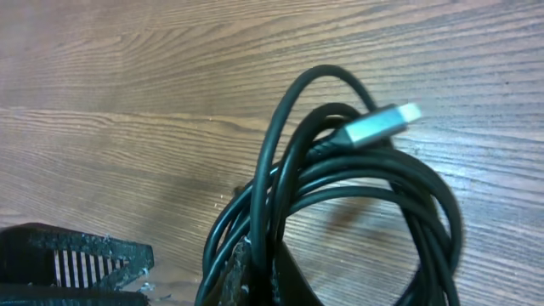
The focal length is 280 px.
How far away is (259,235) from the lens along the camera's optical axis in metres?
0.079

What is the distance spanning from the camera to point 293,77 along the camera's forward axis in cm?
28.0

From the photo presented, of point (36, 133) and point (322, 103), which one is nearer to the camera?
point (322, 103)

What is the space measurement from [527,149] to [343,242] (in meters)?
0.147

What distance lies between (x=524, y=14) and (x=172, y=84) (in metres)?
0.348

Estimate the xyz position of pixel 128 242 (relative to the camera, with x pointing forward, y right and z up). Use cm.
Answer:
(17.9, -9.2, -6.0)

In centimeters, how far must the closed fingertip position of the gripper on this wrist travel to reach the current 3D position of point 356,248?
15.0

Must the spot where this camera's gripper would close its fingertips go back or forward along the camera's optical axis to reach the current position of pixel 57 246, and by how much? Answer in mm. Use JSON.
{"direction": "forward", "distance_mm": 69}

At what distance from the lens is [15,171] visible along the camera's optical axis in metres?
0.443

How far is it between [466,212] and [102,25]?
54.5 centimetres

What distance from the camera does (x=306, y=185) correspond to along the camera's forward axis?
3.60 inches

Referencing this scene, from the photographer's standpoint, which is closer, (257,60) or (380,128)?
(380,128)

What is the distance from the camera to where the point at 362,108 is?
0.810 feet

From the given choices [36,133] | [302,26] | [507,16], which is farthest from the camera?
[36,133]

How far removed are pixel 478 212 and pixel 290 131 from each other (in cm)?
16.1

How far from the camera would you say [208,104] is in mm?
316

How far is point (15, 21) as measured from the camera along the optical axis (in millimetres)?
576

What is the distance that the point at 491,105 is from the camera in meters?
0.208

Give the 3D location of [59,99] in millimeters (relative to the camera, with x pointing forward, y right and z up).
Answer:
(444, -342, 84)

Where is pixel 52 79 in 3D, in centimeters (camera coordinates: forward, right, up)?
(46.6, -37.1, 12.3)

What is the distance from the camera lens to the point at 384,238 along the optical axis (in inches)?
8.44

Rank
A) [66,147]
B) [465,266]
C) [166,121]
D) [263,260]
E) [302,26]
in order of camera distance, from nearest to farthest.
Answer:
1. [263,260]
2. [465,266]
3. [302,26]
4. [166,121]
5. [66,147]

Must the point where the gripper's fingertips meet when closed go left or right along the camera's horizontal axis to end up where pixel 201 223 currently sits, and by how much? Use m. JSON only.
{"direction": "left", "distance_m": 0.069}

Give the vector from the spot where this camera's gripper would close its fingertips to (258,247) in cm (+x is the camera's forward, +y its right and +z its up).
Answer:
(-1.6, -0.3, 0.8)

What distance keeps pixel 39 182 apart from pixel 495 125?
1.833 ft

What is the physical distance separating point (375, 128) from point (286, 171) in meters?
0.035

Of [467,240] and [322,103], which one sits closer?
[467,240]
